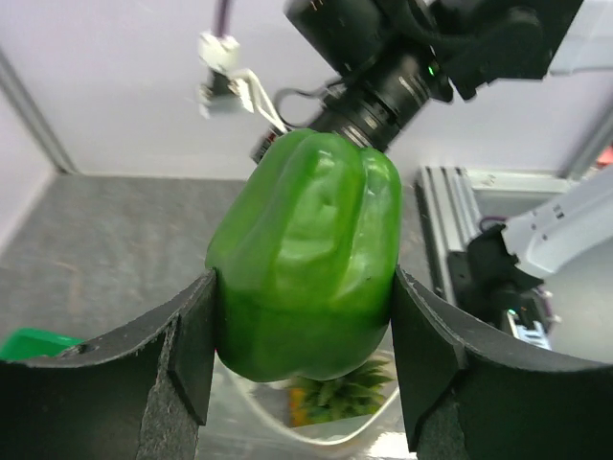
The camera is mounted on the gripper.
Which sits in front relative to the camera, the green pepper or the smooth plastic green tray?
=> The green pepper.
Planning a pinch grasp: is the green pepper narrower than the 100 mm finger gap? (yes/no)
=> Yes.
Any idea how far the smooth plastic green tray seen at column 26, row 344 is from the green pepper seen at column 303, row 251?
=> 513 mm.
